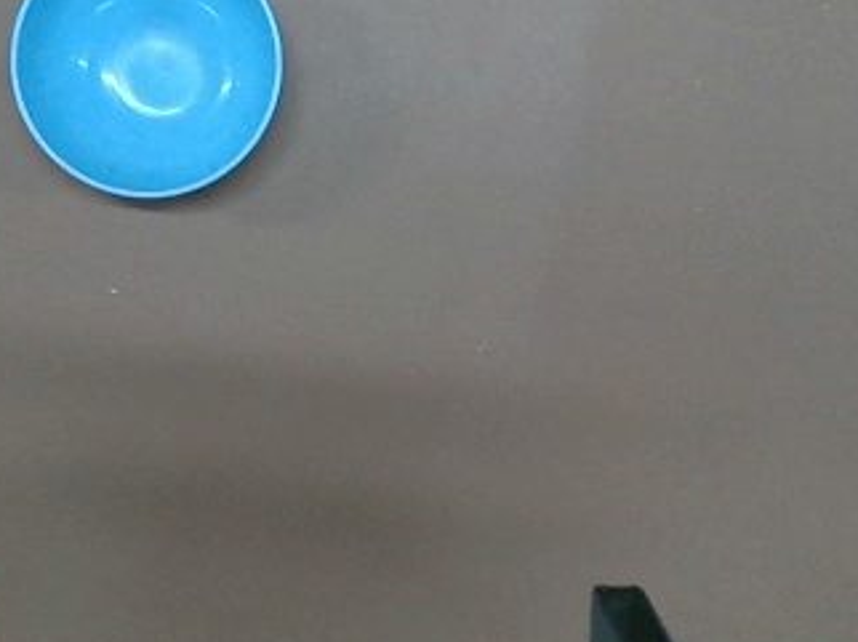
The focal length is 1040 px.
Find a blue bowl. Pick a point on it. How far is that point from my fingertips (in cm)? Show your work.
Where the fingertips would meet: at (291, 609), depth ≈ 16.4 cm
Blue bowl: at (147, 41), depth ≈ 55.3 cm
Ahead = object depth - fingertip depth = 55.3 - 16.4 = 38.9 cm
Right of the fingertips ≈ -10.1 cm
Down from the fingertips ≈ -15.8 cm
Straight-line distance = sqrt(ahead^2 + right^2 + down^2) = sqrt(38.9^2 + (-10.1)^2 + (-15.8)^2) = 43.2 cm
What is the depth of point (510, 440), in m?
0.588
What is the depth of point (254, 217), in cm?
57.5
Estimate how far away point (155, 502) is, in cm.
58.2
